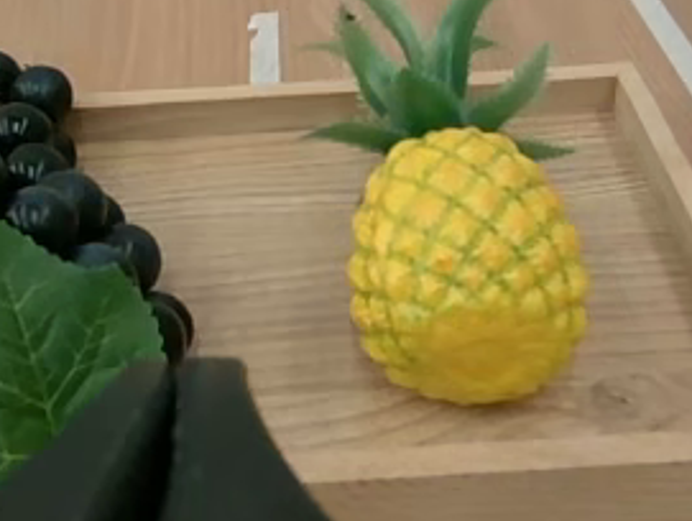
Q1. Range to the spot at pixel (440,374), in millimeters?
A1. 240mm

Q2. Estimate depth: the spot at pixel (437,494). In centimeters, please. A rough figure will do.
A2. 23cm

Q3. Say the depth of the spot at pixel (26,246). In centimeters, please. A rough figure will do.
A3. 22cm

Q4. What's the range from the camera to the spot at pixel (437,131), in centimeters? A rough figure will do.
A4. 27cm

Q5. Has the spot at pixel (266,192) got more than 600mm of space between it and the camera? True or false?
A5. false

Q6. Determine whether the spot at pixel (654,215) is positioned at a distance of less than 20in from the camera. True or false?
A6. true

